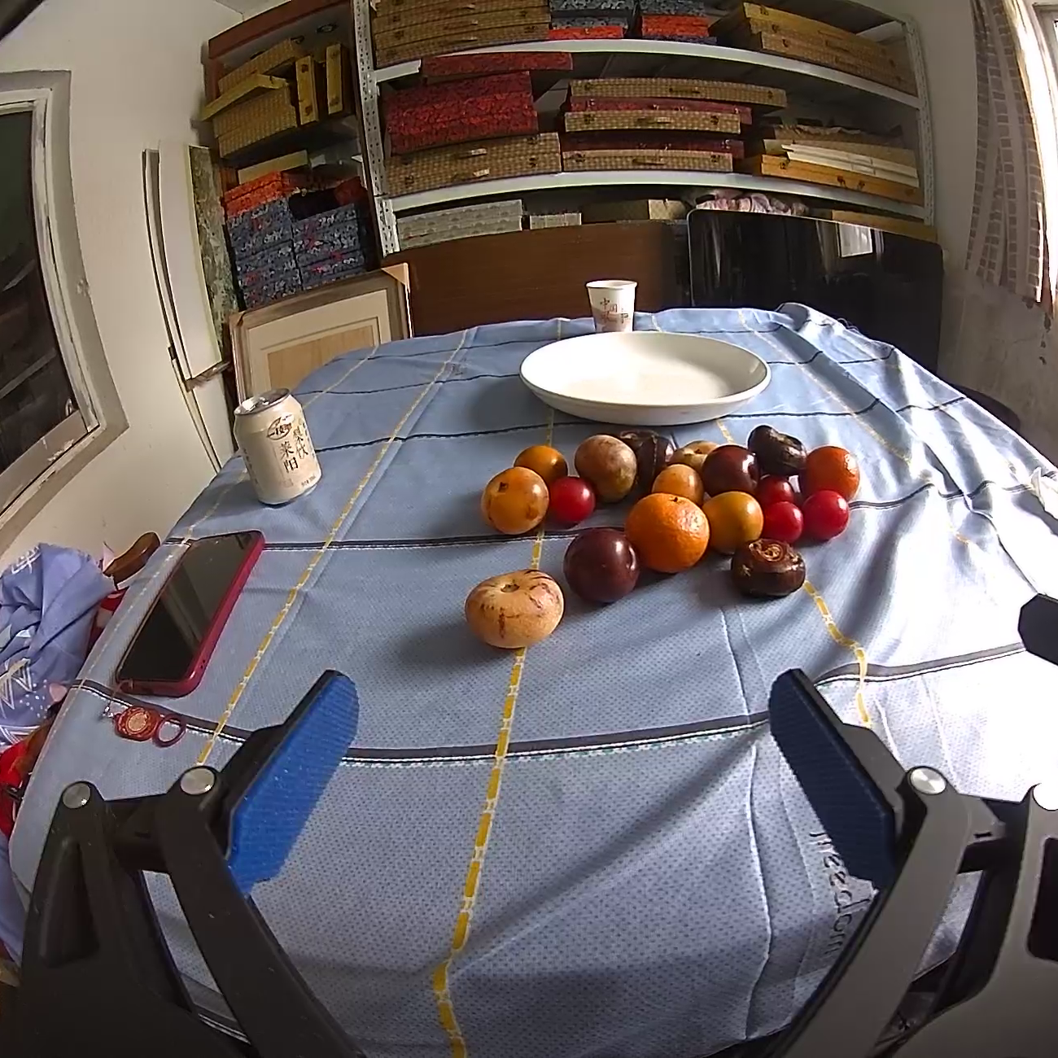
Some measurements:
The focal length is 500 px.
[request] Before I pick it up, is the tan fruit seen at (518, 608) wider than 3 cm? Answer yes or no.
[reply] yes
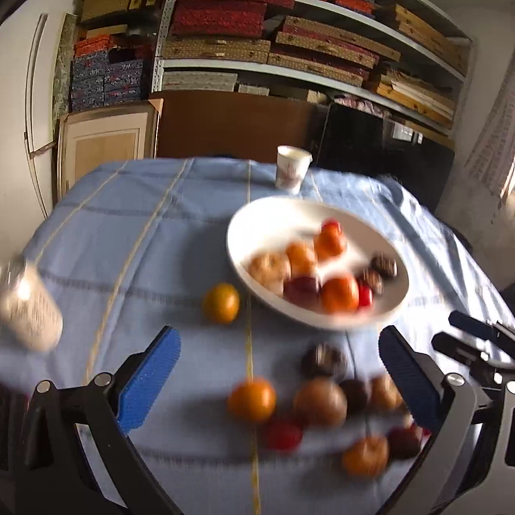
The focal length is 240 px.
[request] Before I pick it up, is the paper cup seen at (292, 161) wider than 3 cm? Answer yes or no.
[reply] yes
